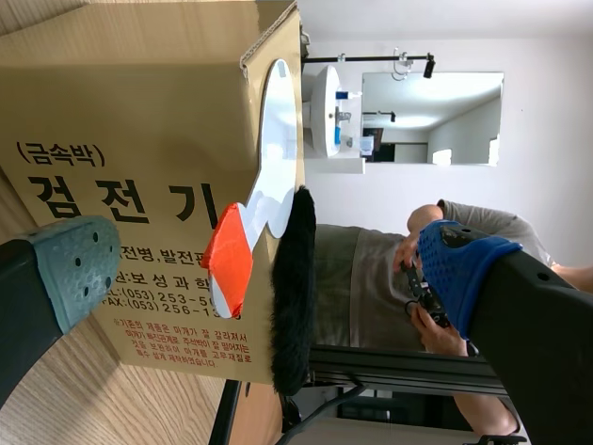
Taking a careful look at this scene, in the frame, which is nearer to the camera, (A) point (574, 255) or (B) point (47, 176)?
(B) point (47, 176)

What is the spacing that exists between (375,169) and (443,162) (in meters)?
0.459

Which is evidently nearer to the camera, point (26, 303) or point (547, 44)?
point (26, 303)

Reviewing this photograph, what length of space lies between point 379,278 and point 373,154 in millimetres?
1614

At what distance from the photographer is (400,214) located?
2.428m

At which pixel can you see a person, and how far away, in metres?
(377,298), 1.012 metres

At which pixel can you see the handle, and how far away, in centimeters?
(229, 261), 9.3 centimeters

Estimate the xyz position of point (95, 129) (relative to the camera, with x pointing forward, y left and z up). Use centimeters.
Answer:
(11.8, 6.4, 3.0)

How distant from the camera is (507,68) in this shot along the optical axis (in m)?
2.188

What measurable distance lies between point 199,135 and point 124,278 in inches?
3.43

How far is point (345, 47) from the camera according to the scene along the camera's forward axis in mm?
2349

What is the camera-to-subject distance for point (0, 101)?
0.118 m

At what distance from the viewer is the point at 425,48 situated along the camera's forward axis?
7.409 ft

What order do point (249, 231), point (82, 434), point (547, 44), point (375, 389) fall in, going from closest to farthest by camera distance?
point (249, 231), point (82, 434), point (375, 389), point (547, 44)

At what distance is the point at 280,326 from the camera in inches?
6.44

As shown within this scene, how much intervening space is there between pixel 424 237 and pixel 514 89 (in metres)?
2.589

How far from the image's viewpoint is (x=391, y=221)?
2441mm

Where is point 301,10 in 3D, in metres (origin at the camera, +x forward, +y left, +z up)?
(1.963, -0.028, 1.143)

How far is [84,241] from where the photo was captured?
0.308ft
